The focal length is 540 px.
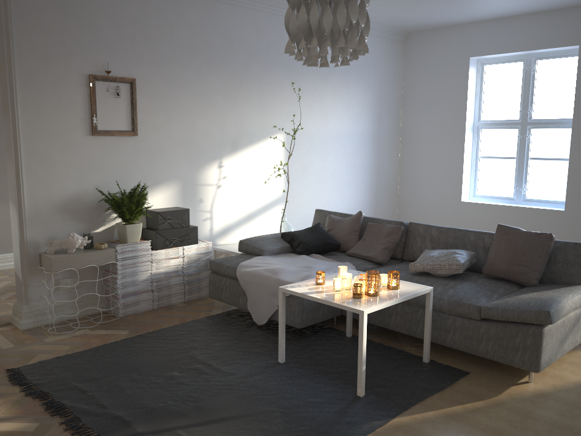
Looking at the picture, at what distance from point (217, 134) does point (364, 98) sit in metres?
2.28

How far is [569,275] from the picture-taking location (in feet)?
12.1

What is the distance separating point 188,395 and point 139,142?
2391 mm

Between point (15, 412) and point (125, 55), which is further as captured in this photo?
point (125, 55)

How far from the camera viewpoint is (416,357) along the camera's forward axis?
360cm

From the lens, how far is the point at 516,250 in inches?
150

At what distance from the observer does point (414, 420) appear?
110 inches

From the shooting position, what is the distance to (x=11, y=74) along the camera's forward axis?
3.85 m

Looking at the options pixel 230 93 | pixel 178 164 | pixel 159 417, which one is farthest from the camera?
pixel 230 93

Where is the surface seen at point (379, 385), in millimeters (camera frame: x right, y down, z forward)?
(520, 981, 3165)

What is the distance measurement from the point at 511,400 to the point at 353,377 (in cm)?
89

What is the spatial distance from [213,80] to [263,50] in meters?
0.71

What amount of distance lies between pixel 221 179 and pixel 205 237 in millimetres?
585

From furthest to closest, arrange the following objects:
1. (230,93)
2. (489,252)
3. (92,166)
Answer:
(230,93) → (92,166) → (489,252)

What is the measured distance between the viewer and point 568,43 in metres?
5.73

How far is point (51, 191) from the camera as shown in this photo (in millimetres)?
4137

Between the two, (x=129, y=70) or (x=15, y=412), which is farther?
(x=129, y=70)

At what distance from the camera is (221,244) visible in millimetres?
5341

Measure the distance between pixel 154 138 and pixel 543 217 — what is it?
4254 millimetres

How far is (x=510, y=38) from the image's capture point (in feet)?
20.2

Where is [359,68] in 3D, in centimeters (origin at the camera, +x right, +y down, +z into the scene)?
(83, -178, 655)

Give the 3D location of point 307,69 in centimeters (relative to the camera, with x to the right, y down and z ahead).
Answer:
(19, -160, 593)

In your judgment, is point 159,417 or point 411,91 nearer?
point 159,417
